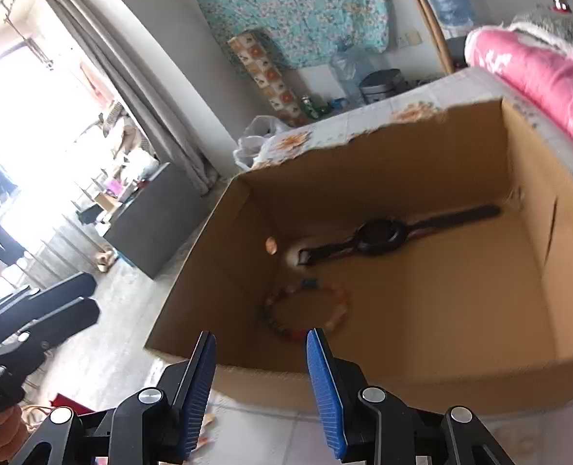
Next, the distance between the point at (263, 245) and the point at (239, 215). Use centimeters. 4.7
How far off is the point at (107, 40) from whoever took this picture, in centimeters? 126.9
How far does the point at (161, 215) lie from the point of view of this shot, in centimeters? 158.1
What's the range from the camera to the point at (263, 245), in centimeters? 34.8
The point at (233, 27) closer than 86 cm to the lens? no
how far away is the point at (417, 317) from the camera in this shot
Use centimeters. 22.1
